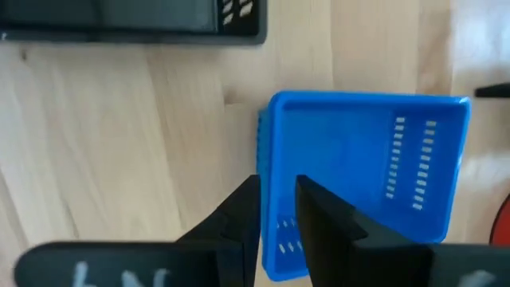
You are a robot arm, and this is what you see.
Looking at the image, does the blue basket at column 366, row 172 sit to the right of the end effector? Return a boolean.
true

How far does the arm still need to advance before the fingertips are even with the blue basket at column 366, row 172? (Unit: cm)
12.6 centimetres

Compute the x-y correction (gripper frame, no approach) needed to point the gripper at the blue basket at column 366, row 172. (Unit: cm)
right: 9.7 centimetres and down: 5.6 centimetres

